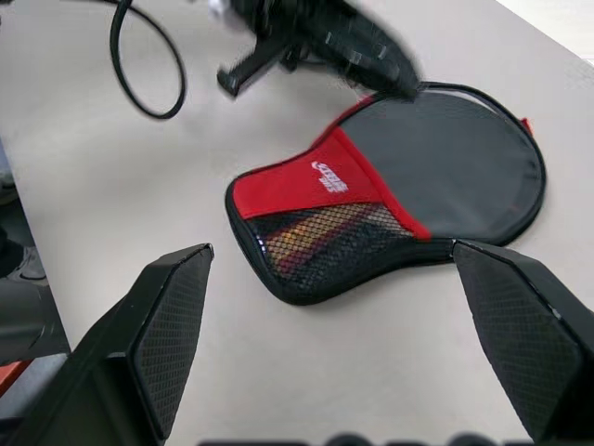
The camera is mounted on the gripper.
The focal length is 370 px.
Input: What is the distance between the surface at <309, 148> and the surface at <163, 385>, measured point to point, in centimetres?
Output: It's about 28 cm.
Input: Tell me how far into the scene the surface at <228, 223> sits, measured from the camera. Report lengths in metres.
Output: The surface at <228, 223> sits about 0.29 m away.
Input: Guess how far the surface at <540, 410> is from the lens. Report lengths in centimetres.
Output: Around 7 cm.
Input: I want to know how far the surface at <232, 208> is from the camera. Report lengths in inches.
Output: Looks like 11 in.
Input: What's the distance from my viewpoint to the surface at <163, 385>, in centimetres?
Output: Looks like 7 cm.
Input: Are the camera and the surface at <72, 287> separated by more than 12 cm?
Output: yes
